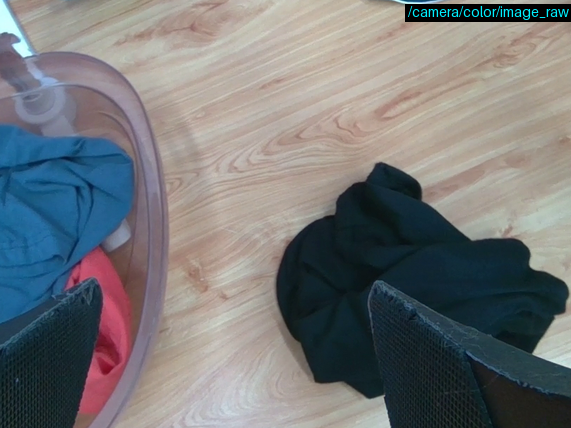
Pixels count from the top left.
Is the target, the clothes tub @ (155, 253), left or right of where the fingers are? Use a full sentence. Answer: The clothes tub @ (155, 253) is positioned to the gripper's left.
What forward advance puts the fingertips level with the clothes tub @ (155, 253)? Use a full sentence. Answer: To be level with the clothes tub @ (155, 253), the gripper must still advance 11.3 cm.
